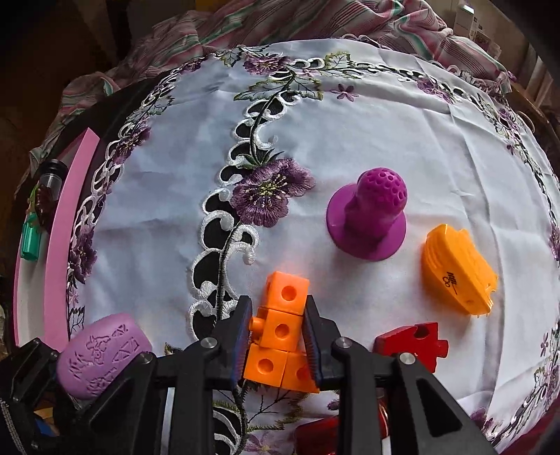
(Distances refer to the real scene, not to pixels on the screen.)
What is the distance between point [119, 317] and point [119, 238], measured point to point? Somewhere around 8.0 cm.
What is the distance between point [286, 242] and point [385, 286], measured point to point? Somewhere around 6.9 cm.
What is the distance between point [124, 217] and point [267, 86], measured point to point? Somewhere around 20.0 cm.
